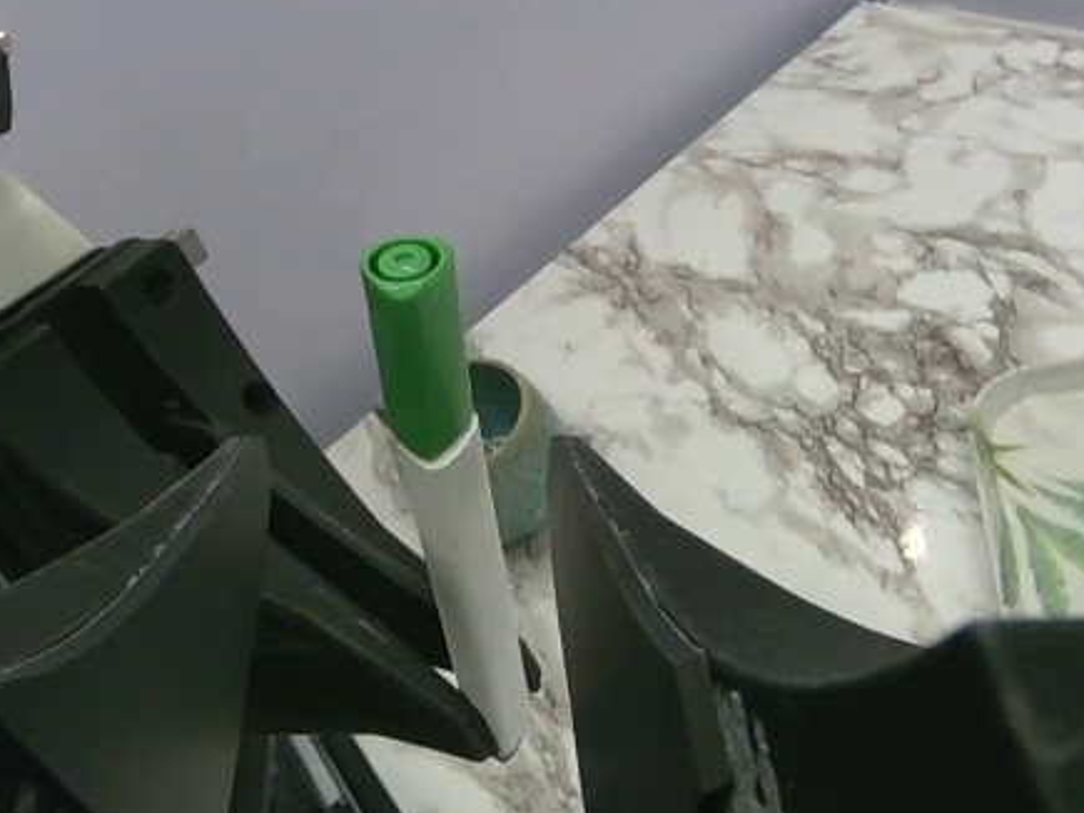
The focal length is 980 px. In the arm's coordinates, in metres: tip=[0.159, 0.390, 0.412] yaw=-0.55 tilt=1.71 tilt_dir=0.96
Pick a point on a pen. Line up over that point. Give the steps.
Pen: at (407, 273)
Spot straight below the gripper: (425, 494)
Error right in the image ≈ 0.016 m
Error up in the image ≈ -0.001 m
Image right, in the arm's axes = (cos(yaw), sin(yaw)) = (cos(-0.55), sin(-0.55)) = (0.853, -0.523)
Image up, in the arm's axes = (-sin(yaw), cos(yaw)) = (0.523, 0.853)
Move = error right × image right + error up × image up = 0.016 × (0.853, -0.523) + (-0.001) × (0.523, 0.853) = (0.013, -0.009) m
Goal = tip + move = (0.159, 0.390) + (0.013, -0.009) = (0.172, 0.381) m
Length of the move = √(0.013² + (-0.009)²) = 0.016 m
Lined up before the move (within 0.02 m)? 0.016 < 0.02, so yes
